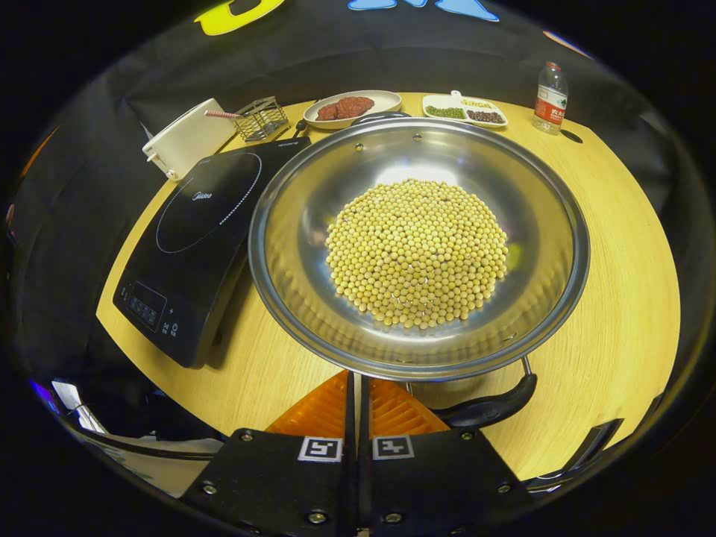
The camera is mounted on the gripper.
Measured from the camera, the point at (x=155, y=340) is 177mm away.
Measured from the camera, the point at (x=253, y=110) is 341mm away.
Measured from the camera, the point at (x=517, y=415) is 130mm away.
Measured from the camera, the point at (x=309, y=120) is 370mm away.
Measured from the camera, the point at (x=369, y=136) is 200mm away.
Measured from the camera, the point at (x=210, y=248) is 222mm away.
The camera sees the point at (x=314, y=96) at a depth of 532mm.
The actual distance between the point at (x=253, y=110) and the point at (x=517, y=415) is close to 632mm.
